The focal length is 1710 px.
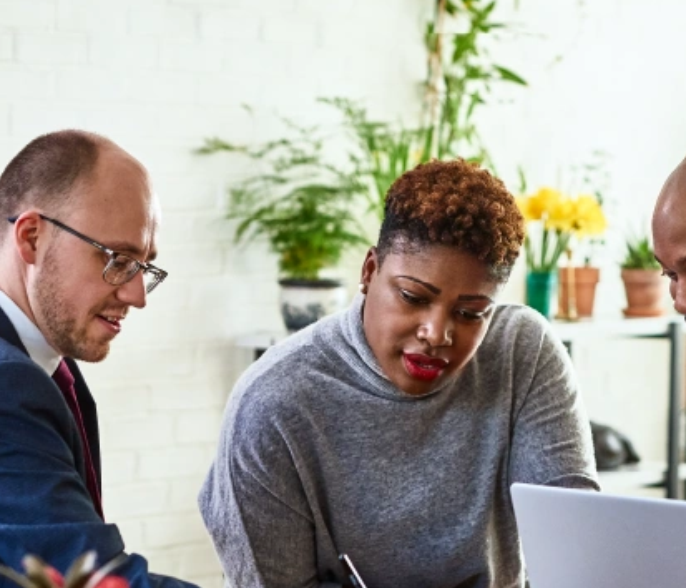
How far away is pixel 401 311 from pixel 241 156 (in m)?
2.23

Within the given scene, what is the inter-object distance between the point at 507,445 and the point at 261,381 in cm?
40

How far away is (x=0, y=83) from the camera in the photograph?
4.16 metres

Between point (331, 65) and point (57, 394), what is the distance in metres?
2.94

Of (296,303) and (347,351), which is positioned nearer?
(347,351)

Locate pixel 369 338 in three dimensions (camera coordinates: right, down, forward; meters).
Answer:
(0.04, 0.07, 2.56)

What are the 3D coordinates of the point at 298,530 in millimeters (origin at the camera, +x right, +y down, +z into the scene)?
(-65, 346, 2519)

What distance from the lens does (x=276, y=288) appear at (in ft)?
15.6

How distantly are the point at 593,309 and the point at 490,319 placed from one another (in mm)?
2886

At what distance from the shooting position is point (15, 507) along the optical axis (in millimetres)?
1950

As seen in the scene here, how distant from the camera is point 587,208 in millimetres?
4805

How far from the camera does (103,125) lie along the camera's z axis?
4.37 meters

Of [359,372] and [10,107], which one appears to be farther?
[10,107]

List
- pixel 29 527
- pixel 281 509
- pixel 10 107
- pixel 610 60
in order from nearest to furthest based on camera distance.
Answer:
pixel 29 527 → pixel 281 509 → pixel 10 107 → pixel 610 60

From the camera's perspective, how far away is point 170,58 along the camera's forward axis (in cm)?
450

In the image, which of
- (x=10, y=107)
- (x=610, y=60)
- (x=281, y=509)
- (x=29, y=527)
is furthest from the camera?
(x=610, y=60)

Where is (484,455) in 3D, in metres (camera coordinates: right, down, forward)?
(0.22, 0.25, 2.64)

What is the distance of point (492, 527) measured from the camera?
2653mm

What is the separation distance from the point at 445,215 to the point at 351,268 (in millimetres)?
2466

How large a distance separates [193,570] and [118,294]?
2505 millimetres

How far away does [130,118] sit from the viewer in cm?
442

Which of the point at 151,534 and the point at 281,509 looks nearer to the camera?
the point at 281,509

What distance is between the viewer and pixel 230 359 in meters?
4.67
